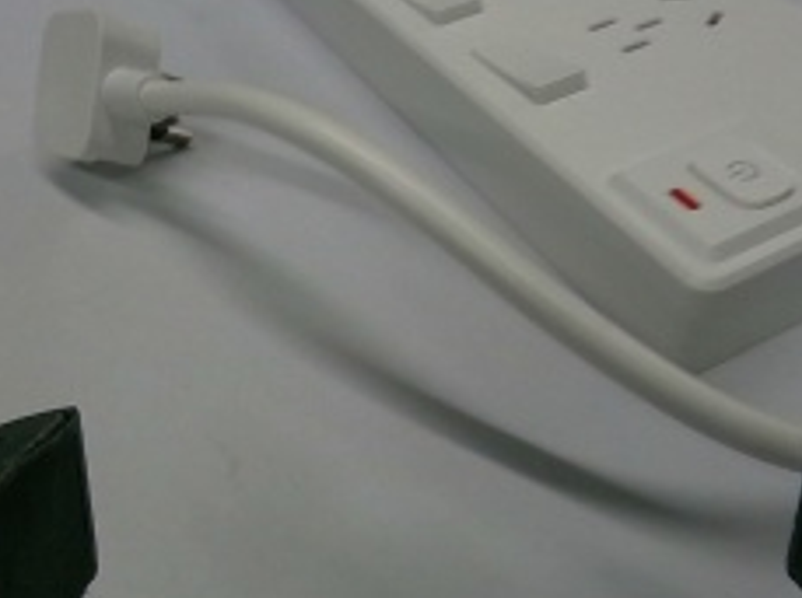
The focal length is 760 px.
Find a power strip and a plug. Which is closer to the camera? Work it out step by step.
Power strip: pixel (712, 152), depth ≈ 15.0 cm
Plug: pixel (99, 127), depth ≈ 18.2 cm
Comparison: 15.0 < 18.2
Answer: power strip
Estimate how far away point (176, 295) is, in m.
0.17
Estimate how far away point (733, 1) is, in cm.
18.7
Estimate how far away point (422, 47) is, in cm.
18.8
